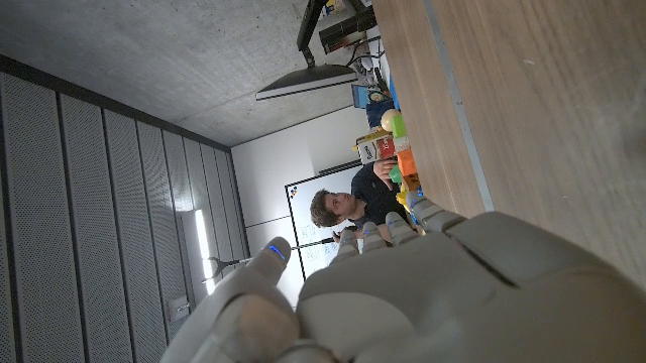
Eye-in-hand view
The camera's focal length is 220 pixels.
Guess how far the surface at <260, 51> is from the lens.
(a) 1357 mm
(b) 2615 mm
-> a
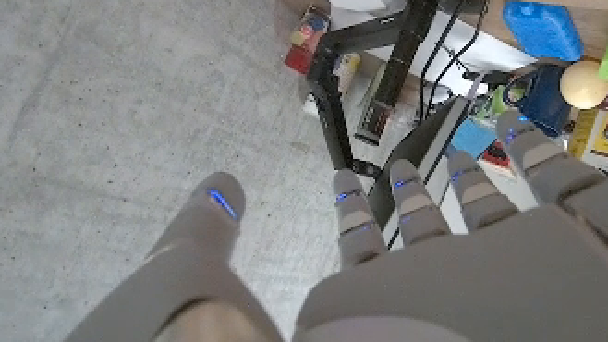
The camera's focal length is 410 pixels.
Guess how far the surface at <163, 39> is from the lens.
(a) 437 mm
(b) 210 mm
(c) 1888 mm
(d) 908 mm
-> d
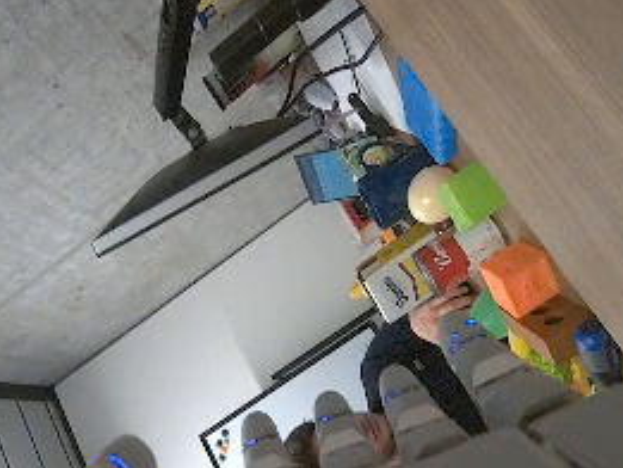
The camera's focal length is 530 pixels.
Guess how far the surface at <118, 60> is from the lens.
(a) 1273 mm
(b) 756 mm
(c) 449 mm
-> a
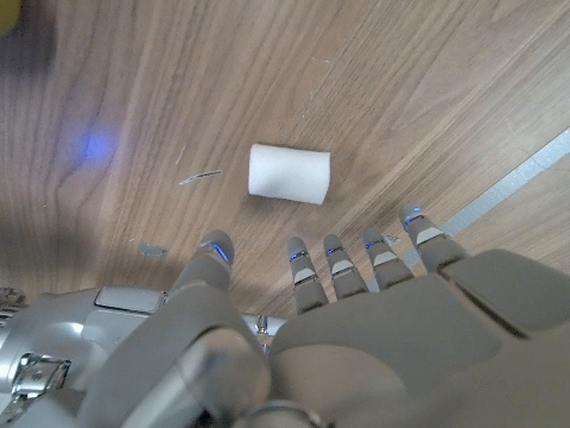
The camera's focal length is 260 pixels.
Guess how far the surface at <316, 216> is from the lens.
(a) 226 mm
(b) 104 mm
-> a
